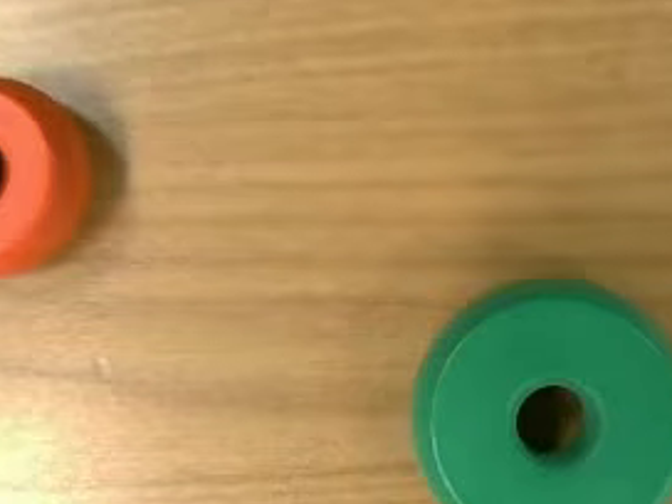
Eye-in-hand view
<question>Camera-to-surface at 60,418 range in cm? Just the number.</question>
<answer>22.1</answer>
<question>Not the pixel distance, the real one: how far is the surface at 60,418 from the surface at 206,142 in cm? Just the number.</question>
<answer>7.1</answer>
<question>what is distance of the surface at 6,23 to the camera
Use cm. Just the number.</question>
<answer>22.8</answer>
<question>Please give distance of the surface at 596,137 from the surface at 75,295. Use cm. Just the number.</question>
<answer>12.3</answer>
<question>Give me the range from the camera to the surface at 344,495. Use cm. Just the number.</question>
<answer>21.4</answer>
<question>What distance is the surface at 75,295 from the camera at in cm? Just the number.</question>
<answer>22.3</answer>
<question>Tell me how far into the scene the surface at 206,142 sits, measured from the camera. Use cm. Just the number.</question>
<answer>22.2</answer>
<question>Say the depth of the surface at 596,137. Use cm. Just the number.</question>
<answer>21.2</answer>
